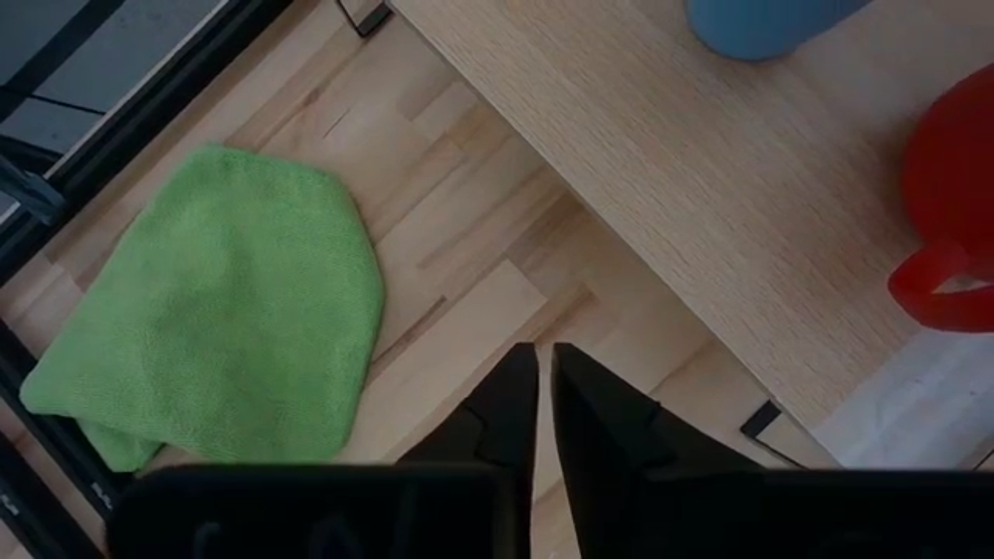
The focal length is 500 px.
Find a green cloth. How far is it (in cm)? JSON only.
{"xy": [219, 303], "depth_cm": 34.2}
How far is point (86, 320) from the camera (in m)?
0.338
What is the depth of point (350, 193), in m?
0.360
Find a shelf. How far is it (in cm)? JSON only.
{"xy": [684, 204], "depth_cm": 20.1}
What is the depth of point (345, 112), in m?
0.363
